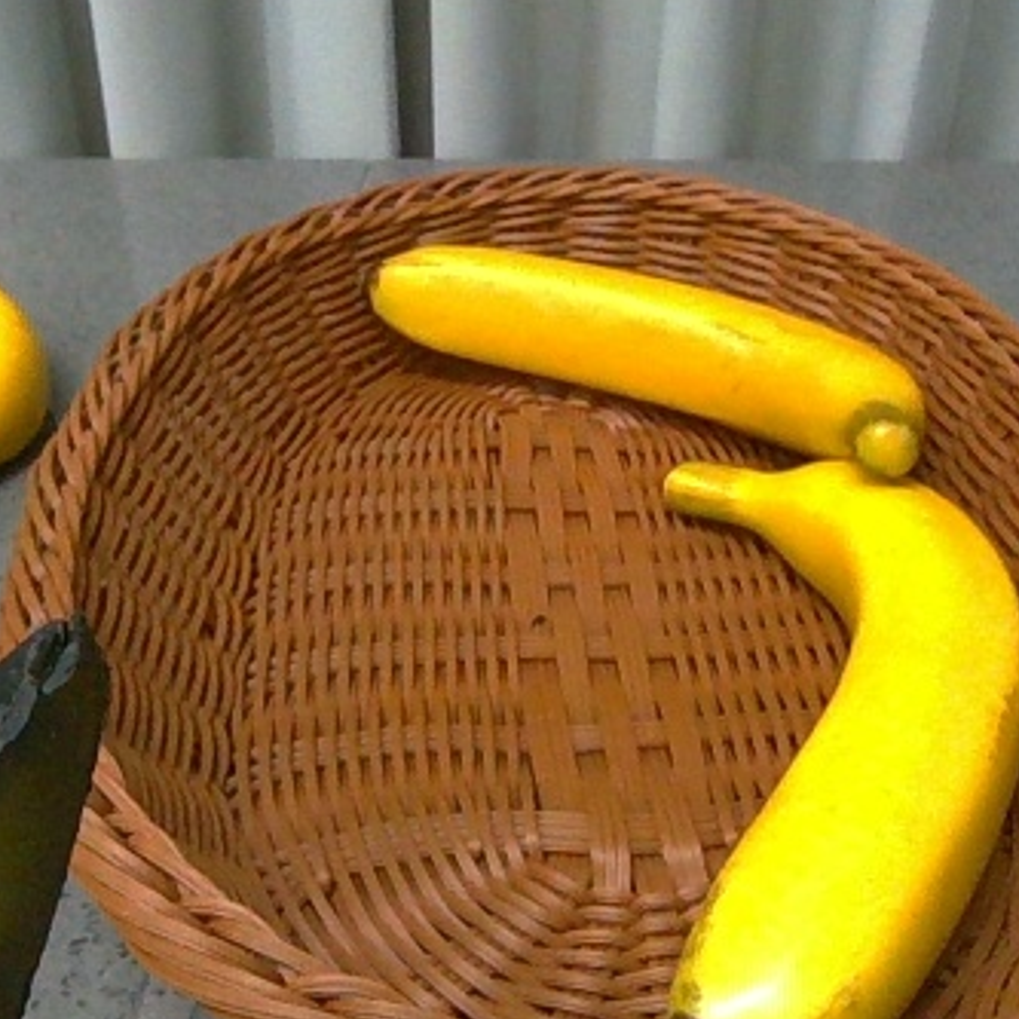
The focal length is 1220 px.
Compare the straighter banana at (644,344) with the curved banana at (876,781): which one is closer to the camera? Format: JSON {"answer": "curved banana"}
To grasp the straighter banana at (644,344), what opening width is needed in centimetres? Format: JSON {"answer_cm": 4.0}
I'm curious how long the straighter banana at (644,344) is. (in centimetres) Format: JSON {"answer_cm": 17.6}
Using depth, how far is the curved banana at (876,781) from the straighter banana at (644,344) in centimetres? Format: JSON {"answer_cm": 17.4}
